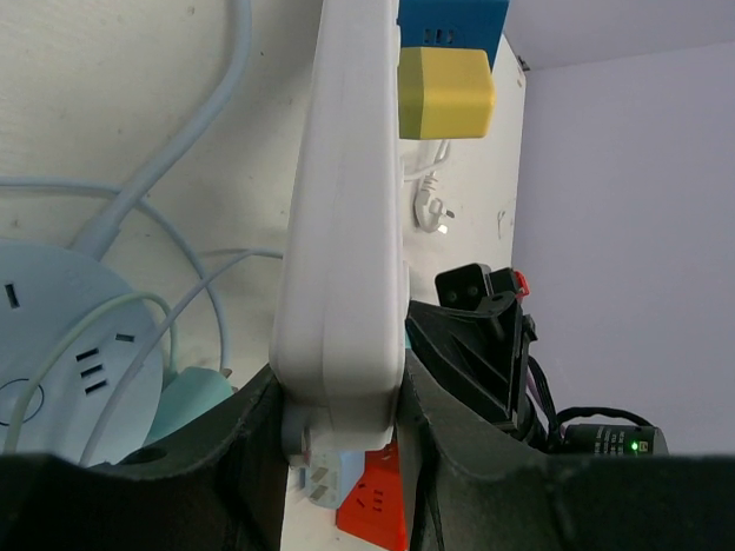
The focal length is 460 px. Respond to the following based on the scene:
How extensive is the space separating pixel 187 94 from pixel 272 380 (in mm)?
164

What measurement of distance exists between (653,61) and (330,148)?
82.5cm

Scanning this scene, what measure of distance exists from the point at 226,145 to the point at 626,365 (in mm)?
733

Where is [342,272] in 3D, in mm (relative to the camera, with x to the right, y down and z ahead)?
(-6, -1, 116)

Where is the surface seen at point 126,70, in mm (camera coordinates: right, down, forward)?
(-100, -85, 191)

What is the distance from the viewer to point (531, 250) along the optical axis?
0.821m

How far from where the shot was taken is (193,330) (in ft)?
0.753

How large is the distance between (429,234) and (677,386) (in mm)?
522

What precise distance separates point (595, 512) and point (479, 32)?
268mm

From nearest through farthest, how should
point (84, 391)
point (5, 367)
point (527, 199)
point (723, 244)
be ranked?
point (5, 367), point (84, 391), point (723, 244), point (527, 199)

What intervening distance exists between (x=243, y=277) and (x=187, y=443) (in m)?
0.183

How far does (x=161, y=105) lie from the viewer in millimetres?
205

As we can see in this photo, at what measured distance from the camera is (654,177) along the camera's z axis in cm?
72.8

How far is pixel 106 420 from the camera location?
16.4cm

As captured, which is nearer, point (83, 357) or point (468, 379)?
point (83, 357)

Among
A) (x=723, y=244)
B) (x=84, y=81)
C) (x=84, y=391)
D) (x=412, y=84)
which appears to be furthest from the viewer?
(x=723, y=244)

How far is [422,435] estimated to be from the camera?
0.082m

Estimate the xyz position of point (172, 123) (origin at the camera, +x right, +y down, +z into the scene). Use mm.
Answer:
(-90, -70, 211)

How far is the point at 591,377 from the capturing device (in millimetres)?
761

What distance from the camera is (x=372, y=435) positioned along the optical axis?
12.4 cm

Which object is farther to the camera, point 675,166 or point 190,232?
point 675,166

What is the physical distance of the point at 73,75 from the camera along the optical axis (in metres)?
0.173

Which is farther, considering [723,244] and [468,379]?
[723,244]
